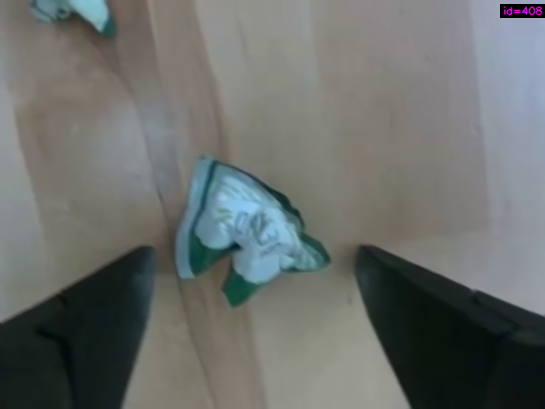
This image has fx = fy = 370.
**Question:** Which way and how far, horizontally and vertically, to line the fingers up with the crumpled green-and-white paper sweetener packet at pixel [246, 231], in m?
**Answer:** 0.006 metres to the left / 0.015 metres up.

